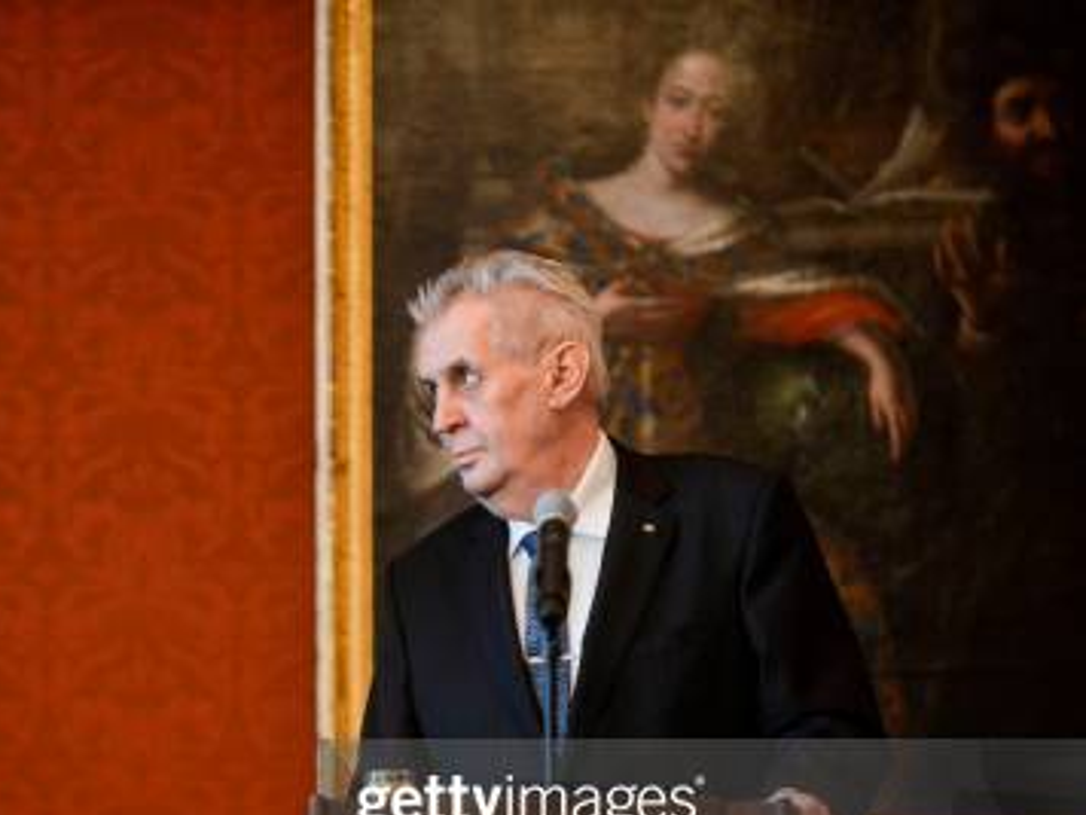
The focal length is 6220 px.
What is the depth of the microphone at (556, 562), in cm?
718.4
